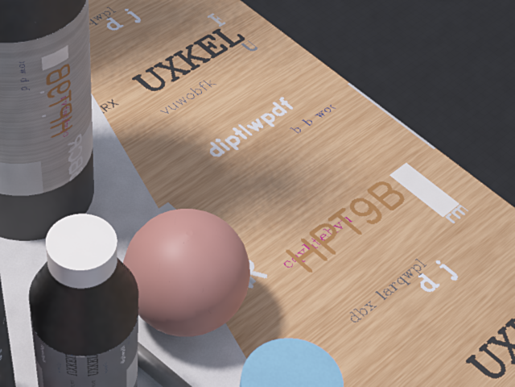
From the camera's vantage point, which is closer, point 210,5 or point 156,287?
point 156,287

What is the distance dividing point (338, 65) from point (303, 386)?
1650mm

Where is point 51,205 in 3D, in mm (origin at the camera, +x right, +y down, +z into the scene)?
(-113, 7, 620)

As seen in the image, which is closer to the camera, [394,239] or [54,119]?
[54,119]

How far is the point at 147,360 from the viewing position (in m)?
0.58

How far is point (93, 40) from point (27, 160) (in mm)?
185

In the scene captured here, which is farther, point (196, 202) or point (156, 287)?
point (196, 202)

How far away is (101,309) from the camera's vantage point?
49.1cm

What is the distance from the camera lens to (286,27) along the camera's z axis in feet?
6.56

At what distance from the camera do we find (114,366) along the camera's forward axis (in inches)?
20.50

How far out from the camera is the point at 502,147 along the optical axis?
6.095 feet

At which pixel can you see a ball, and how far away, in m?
(188, 272), 0.559 m

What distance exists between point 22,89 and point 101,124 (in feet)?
0.50

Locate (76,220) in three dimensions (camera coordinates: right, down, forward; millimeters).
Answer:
(-78, 12, 488)

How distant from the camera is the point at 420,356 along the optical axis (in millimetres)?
614

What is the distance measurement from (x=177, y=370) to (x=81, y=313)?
0.381ft

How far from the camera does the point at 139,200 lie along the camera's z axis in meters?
0.66

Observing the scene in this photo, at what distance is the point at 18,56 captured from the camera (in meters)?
0.53
